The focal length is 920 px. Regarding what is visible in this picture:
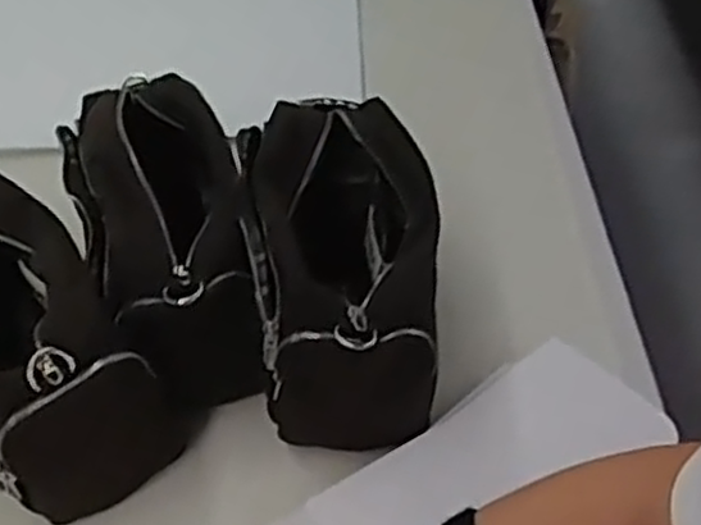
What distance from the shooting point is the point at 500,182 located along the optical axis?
102.1 cm

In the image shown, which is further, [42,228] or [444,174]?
[444,174]

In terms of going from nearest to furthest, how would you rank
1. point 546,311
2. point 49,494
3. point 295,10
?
point 49,494, point 546,311, point 295,10

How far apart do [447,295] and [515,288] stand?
0.080 metres

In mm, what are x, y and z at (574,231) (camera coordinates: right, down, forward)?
(250, -35, 1023)

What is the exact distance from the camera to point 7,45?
1.558 m

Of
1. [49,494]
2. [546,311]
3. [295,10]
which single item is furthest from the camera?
[295,10]

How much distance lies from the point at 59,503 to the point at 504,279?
1.843 ft

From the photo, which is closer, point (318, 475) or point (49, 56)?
point (318, 475)

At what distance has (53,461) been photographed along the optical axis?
593mm

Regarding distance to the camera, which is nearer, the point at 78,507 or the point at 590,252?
the point at 78,507

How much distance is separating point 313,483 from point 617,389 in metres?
0.226

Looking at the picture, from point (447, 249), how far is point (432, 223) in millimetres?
400

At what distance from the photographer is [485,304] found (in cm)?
100.9

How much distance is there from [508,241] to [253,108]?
84.2cm

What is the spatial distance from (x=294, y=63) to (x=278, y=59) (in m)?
0.029

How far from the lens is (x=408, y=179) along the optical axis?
0.651 metres

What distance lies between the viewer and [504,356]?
99.8cm

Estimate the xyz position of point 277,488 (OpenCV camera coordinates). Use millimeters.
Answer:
(-51, 159, 641)

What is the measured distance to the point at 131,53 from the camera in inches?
63.17

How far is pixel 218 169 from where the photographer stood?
69.3cm

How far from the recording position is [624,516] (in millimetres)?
421

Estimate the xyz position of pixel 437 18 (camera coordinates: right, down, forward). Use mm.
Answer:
(98, -273, 1028)
